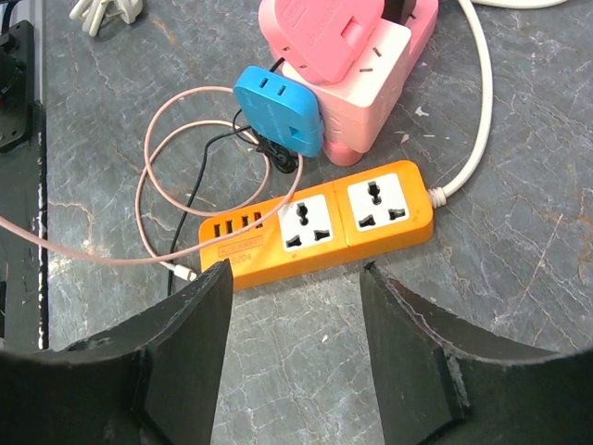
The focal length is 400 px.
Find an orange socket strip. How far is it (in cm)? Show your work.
Position in the image: (372, 229)
Endpoints: (201, 258), (427, 197)
Size in pixels = √((427 - 201)² + (258 - 197)²) = 234 px
Real size ≈ 15.6 cm
Depth = focal length × real size / size in pixels = 400 × 15.6 / 234 = 26.7 cm
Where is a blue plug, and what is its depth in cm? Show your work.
Position in the image: (278, 102)
Endpoints: (234, 89), (322, 129)
Size in pixels = √((322 - 234)² + (129 - 89)²) = 97 px
Real size ≈ 6.0 cm
Depth = focal length × real size / size in pixels = 400 × 6.0 / 97 = 24.7 cm
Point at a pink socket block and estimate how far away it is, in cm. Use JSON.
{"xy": [317, 31], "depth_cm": 20.4}
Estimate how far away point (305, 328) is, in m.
0.273
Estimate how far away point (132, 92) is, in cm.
41.4
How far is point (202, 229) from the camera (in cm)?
28.8
